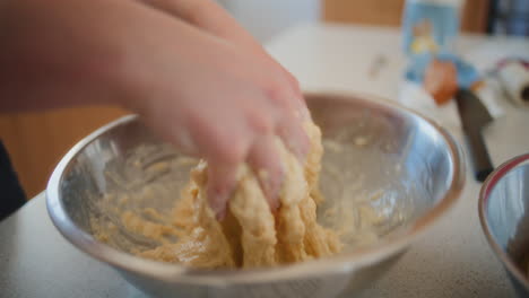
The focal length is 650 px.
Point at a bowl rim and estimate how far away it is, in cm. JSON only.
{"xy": [259, 274], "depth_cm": 47.8}
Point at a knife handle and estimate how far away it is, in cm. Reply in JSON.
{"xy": [479, 156], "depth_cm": 77.9}
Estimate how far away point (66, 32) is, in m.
0.457
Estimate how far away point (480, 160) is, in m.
0.771
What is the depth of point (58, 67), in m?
0.456
